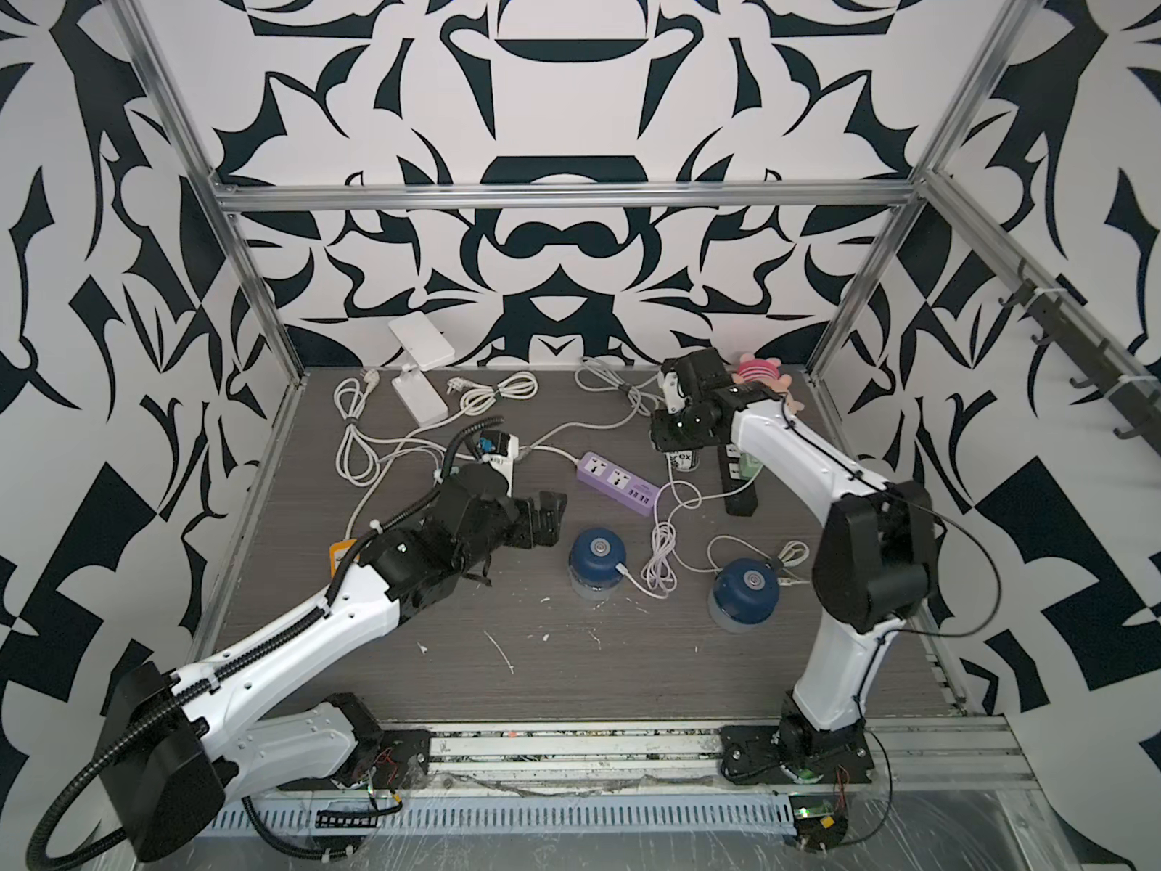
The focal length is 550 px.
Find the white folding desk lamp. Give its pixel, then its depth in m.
(425, 349), 0.913 m
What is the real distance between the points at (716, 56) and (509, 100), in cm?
30.6
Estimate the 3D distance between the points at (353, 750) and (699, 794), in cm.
45.2
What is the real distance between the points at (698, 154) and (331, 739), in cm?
97.9
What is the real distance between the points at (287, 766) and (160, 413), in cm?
56.2
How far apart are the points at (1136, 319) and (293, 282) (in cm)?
124.8
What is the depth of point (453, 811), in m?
0.716
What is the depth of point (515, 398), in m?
1.152
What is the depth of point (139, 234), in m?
0.782
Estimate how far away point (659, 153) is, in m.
0.905
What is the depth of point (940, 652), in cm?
89.3
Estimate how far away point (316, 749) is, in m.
0.579
